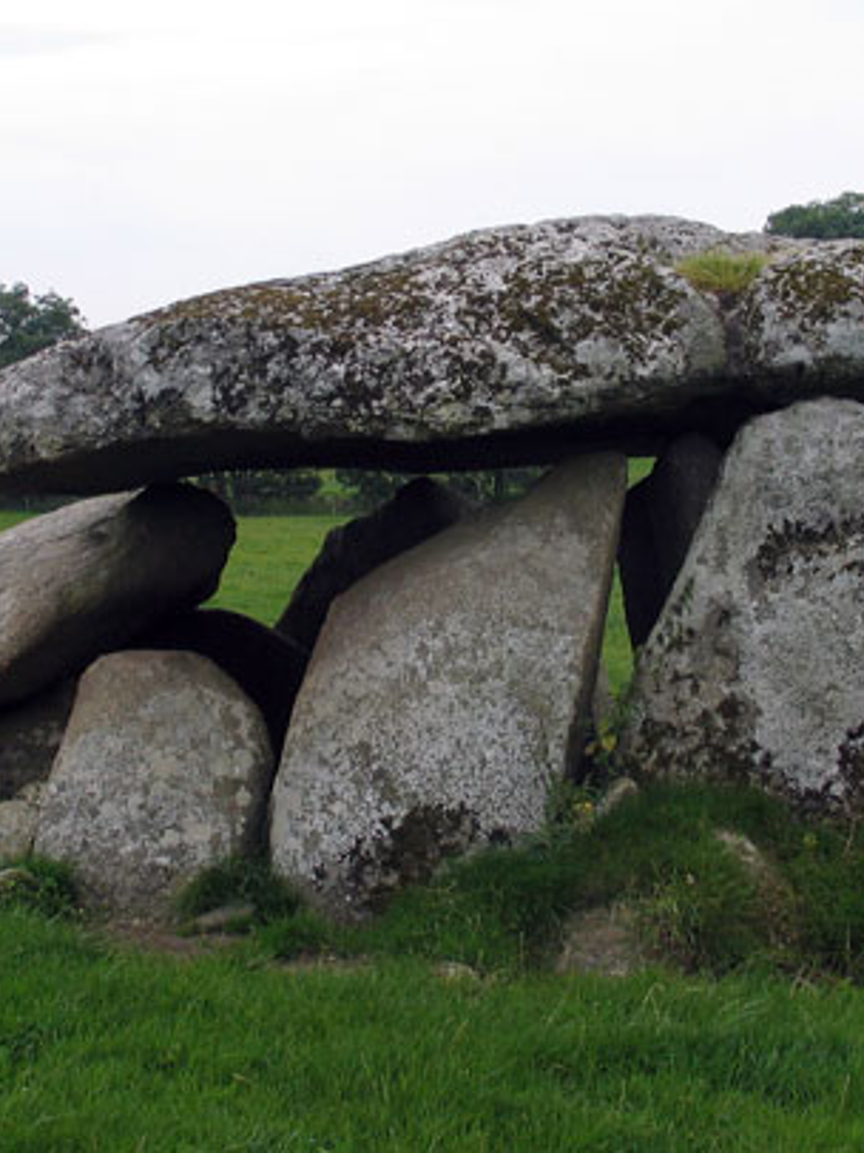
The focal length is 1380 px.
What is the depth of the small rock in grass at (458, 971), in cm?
679.1
